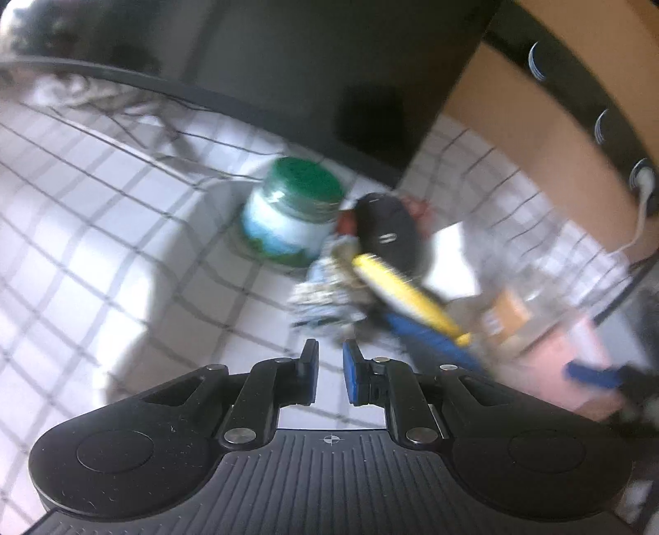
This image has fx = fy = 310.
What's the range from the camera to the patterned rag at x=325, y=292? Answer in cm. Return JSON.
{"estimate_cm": 22.3}
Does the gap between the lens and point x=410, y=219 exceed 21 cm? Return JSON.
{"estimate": true}
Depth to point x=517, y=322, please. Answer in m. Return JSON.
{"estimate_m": 0.277}
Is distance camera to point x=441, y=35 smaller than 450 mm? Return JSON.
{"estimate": true}
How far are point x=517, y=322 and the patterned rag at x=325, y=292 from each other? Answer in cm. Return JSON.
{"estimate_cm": 21.1}
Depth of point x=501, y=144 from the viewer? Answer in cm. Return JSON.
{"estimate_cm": 37.0}
